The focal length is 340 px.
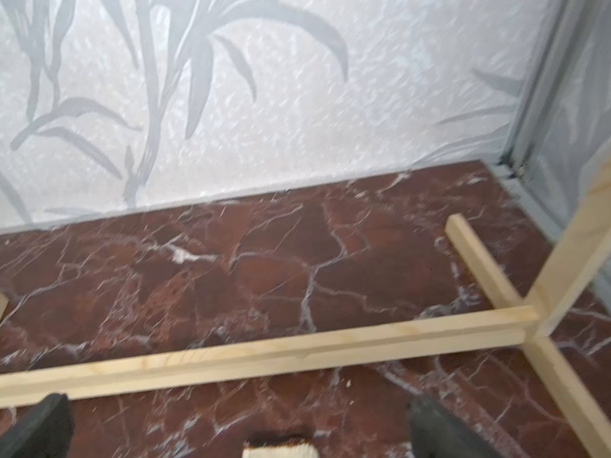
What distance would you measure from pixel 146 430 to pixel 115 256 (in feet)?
0.780

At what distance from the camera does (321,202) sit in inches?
20.03

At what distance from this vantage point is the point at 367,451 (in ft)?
1.008

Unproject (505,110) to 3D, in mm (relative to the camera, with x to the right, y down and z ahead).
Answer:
(273, -159, 548)

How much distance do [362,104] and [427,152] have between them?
0.450ft

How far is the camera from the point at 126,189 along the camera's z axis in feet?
1.744

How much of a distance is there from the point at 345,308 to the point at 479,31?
361mm

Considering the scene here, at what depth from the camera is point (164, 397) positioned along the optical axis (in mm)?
331

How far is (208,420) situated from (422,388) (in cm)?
19.7

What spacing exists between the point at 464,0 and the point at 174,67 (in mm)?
360

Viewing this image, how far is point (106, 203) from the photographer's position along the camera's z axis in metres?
0.545

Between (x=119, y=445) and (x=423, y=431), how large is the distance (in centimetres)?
32.3

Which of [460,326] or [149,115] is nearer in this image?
[460,326]

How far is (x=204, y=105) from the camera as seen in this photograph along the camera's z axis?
466 millimetres

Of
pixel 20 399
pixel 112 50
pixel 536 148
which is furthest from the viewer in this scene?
pixel 536 148

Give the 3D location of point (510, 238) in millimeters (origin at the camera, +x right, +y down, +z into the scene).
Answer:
(226, 8, 451)

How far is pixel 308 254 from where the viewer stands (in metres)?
0.447

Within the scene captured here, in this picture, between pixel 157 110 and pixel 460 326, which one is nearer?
pixel 460 326

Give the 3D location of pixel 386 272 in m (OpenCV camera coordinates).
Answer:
(0.087, 0.046, 0.425)

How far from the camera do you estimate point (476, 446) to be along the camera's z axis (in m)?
0.083

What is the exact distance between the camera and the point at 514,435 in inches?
12.50

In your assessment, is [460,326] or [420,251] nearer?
[460,326]

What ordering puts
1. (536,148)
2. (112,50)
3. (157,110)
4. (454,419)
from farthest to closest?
(536,148) → (157,110) → (112,50) → (454,419)
